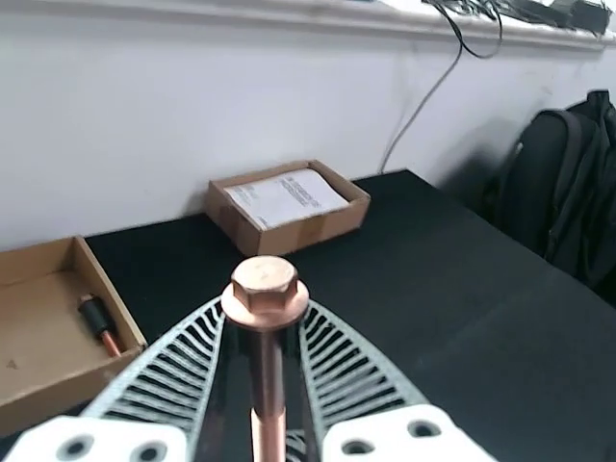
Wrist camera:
Point (100, 183) is at a depth of 45.0cm.
Weighing point (601, 300) against point (506, 387) for camera distance, the nearer is point (506, 387).
Point (577, 393) is at a depth of 46.1cm.
From the camera's viewpoint, the closer of point (417, 74) and point (593, 182) is point (417, 74).
Measured from the camera, point (90, 143) is 42.3cm away.
